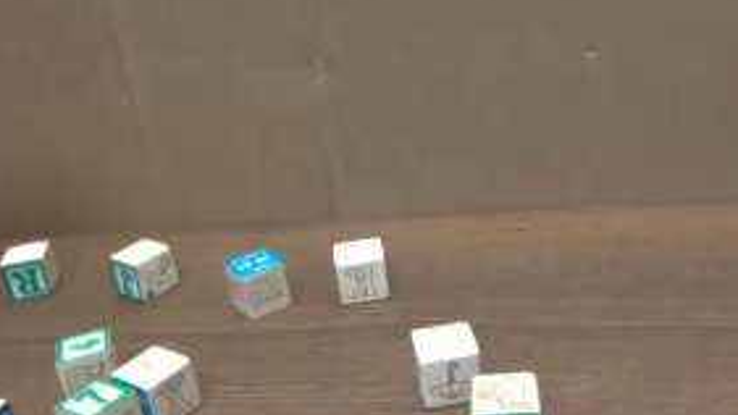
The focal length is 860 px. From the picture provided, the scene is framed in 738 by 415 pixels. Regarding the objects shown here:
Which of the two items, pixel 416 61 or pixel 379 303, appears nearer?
pixel 379 303

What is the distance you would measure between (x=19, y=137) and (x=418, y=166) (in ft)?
1.079

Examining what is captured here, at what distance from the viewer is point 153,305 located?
57.0 cm

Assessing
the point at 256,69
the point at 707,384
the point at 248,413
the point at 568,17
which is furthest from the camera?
the point at 256,69

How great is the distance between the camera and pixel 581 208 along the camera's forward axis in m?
0.621

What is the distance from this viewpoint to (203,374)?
0.483 m

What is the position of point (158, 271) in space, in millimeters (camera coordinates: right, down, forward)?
(-142, 44, 577)

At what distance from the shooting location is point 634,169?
1.988 feet

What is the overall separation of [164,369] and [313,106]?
26.0 centimetres

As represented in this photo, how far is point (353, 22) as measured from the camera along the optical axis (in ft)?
1.979

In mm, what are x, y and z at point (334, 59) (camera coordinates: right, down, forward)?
(-24, -106, 616)

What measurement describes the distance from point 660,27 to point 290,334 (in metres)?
0.315

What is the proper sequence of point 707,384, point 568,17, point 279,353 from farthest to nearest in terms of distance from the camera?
point 568,17
point 279,353
point 707,384

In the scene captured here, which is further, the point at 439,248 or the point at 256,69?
the point at 256,69

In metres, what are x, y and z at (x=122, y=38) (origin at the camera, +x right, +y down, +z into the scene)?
(-0.184, -0.126, 0.643)

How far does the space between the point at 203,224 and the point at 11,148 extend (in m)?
0.172

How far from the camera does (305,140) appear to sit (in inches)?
25.43

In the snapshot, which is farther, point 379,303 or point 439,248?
point 439,248

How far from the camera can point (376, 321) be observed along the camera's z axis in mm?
510

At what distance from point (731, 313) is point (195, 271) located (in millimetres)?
355

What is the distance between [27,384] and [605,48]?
0.425 metres

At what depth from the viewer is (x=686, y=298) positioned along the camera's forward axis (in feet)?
1.596

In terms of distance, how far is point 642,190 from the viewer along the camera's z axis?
2.004 feet
